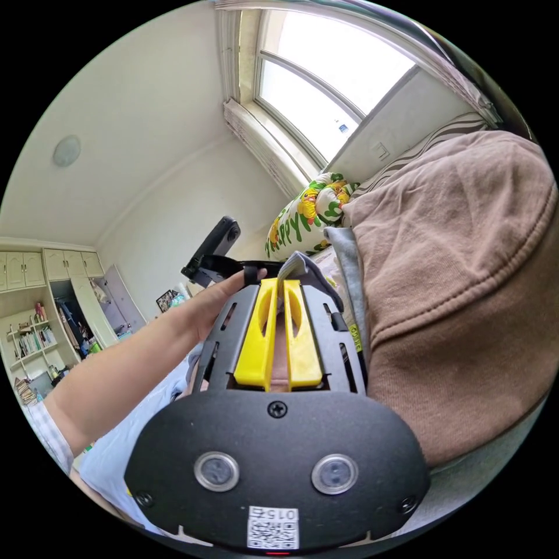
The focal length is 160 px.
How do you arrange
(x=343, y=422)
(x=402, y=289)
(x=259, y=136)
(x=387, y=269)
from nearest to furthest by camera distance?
1. (x=343, y=422)
2. (x=402, y=289)
3. (x=387, y=269)
4. (x=259, y=136)

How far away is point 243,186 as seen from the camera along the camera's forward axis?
6.740 ft

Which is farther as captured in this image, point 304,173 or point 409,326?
point 304,173

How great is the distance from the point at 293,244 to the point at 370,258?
108.8 centimetres

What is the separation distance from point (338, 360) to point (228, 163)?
8.991 feet

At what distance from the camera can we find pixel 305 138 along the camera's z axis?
1289 mm

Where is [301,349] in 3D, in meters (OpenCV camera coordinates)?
(0.010, 0.030, 0.068)

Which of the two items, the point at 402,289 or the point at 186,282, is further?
the point at 186,282

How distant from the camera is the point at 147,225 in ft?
6.371

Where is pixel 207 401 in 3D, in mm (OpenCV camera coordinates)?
(-24, 41, 44)

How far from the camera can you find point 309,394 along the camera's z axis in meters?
0.047

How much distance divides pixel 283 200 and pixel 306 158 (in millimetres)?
740

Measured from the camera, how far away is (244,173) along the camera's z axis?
202.9 centimetres

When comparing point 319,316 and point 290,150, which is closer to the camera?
point 319,316

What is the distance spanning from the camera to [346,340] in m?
0.071

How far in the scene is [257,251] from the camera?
2.167 metres

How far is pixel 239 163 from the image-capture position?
200.6 centimetres

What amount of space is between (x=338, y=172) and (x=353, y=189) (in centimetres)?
30.6

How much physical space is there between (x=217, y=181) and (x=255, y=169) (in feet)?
1.914

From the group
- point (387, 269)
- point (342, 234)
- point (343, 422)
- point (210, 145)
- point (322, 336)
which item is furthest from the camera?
point (210, 145)

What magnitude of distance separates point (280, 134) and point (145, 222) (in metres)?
2.261

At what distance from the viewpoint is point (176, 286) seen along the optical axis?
6.982 feet

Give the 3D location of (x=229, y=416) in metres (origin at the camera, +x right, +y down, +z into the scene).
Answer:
(-0.016, 0.043, 0.040)
